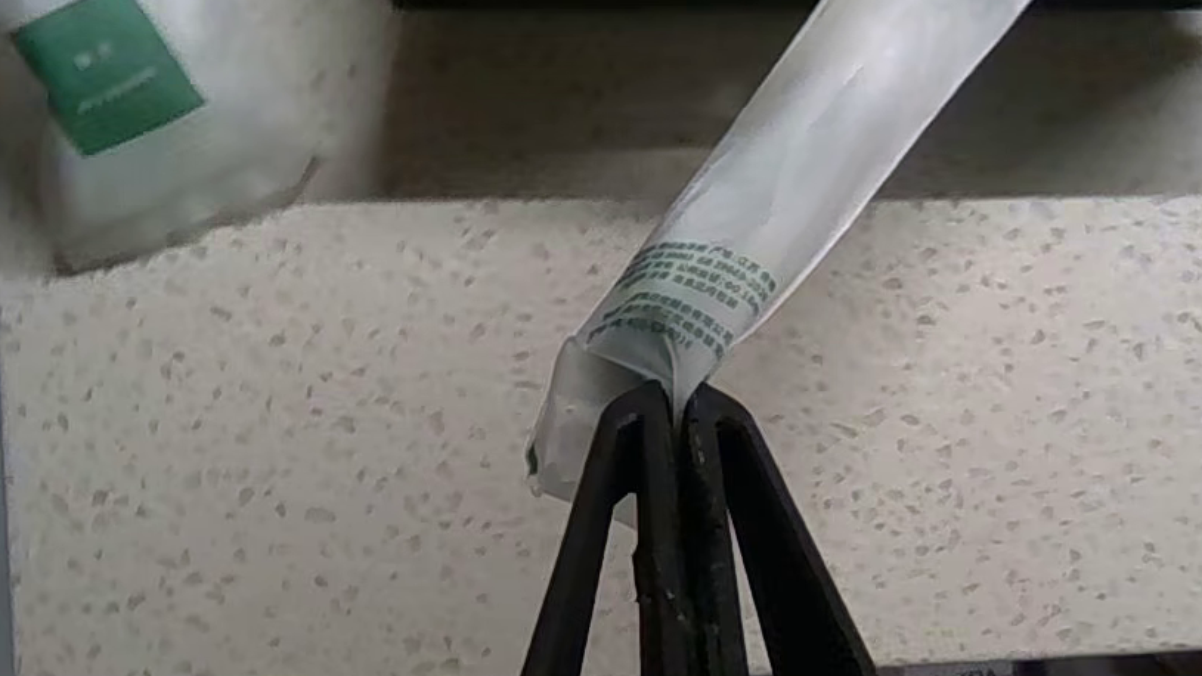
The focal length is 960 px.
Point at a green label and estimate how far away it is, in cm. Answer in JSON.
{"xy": [120, 83], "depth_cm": 20.2}
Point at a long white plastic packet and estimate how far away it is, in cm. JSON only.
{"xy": [829, 112], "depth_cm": 14.1}
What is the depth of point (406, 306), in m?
0.237
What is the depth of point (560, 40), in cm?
23.7
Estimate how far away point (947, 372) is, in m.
0.244
